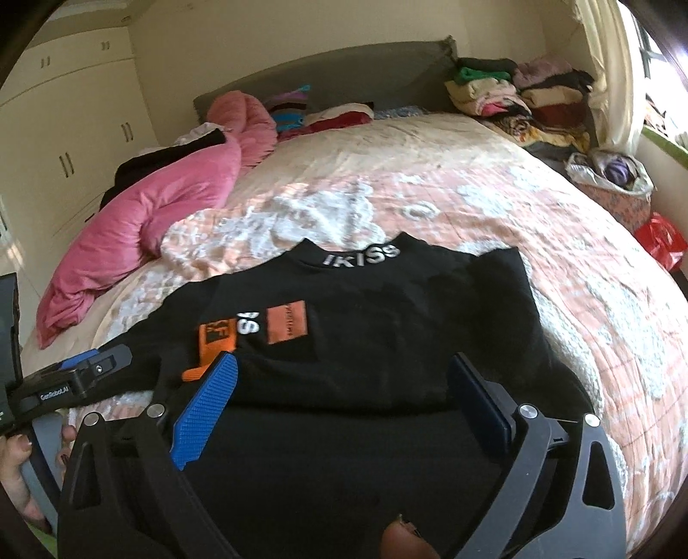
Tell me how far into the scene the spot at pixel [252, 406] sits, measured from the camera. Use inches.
Around 7.7 inches.
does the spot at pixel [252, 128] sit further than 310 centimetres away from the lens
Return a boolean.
False
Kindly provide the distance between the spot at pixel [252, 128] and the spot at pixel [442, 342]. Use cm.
Around 164.0 centimetres.
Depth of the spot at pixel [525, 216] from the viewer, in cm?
Around 34.3 centimetres.
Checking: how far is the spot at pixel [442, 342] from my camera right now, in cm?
Around 21.2 centimetres.
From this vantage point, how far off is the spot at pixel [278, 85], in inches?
Around 59.0 inches.
